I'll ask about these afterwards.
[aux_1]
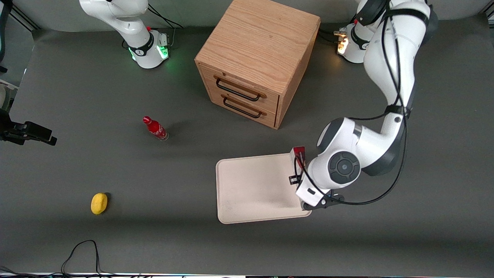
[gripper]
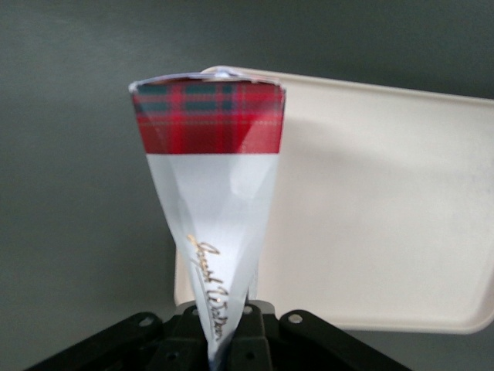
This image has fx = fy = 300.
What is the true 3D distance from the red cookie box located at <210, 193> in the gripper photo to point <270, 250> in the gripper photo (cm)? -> around 24.2 cm
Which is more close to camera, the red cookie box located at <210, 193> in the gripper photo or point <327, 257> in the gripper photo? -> the red cookie box located at <210, 193> in the gripper photo
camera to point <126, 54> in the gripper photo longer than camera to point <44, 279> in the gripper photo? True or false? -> false
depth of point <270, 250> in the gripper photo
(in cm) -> around 31.8 cm
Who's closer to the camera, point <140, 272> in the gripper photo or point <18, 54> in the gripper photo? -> point <18, 54> in the gripper photo
